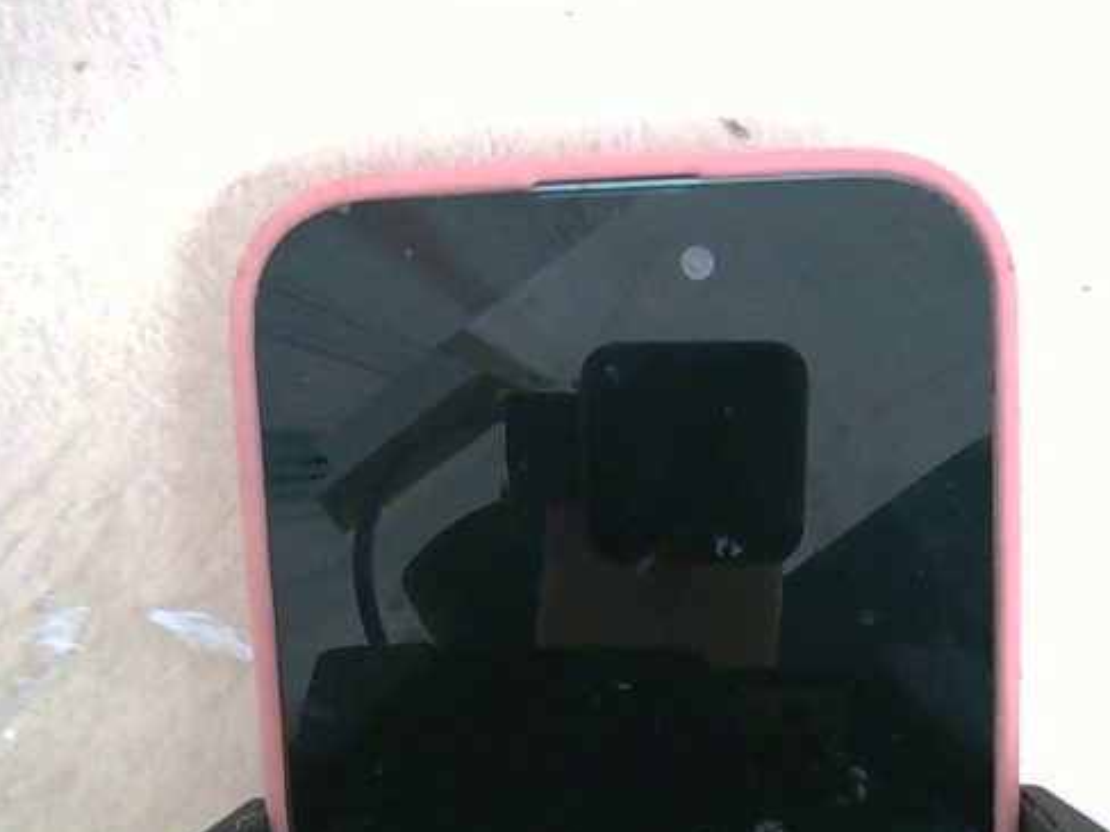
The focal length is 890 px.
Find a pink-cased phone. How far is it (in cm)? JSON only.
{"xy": [690, 164], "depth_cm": 8.2}
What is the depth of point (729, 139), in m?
0.092
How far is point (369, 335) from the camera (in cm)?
8.3
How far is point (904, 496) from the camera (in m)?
0.083
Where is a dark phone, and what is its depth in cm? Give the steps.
Position in the image: (694, 426)
Endpoints: (583, 452), (804, 452)
Span in the image = 804 - 583 = 221 px
True span ≈ 2.1 cm
Distance = focal length × true span / span in the image = 890 × 2.1 / 221 = 8.5 cm
